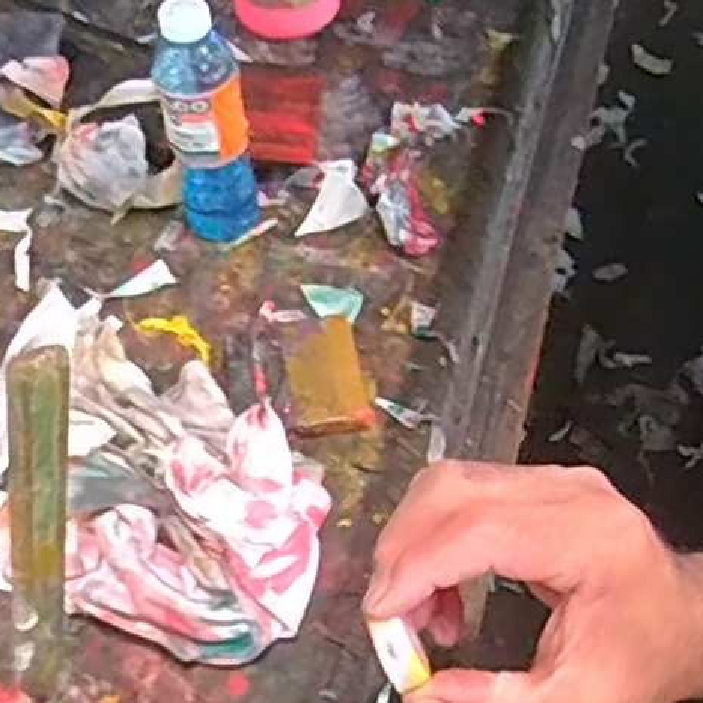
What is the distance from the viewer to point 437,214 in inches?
29.71

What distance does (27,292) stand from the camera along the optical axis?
2.346 feet

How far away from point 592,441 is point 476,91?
1106 mm

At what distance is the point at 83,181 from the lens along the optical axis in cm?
73.9

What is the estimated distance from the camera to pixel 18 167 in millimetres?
799

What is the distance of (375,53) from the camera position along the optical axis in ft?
2.873

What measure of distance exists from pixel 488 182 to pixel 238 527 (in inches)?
14.61

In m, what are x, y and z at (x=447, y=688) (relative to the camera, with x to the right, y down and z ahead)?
(0.033, 0.116, 0.329)

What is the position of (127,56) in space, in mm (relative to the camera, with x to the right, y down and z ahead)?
(-196, -257, 852)

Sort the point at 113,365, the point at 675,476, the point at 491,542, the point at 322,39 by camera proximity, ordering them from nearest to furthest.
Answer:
the point at 491,542 → the point at 113,365 → the point at 322,39 → the point at 675,476

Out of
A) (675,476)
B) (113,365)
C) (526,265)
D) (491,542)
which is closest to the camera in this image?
(491,542)

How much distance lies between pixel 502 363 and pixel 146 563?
27.6 centimetres

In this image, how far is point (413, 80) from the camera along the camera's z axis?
2.756 ft

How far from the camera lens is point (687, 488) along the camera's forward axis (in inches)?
71.63

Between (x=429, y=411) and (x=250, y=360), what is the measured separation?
12.8 cm

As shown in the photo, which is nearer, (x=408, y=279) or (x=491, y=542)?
(x=491, y=542)

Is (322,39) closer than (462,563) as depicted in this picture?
No

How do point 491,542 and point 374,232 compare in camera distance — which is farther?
point 374,232

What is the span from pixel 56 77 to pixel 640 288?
1547mm

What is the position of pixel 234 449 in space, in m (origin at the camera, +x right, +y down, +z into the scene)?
(-0.073, 0.061, 0.598)

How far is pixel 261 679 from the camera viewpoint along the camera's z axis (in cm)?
54.7

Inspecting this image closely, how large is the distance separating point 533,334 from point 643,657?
14.72 inches

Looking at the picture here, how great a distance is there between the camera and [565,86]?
812 mm
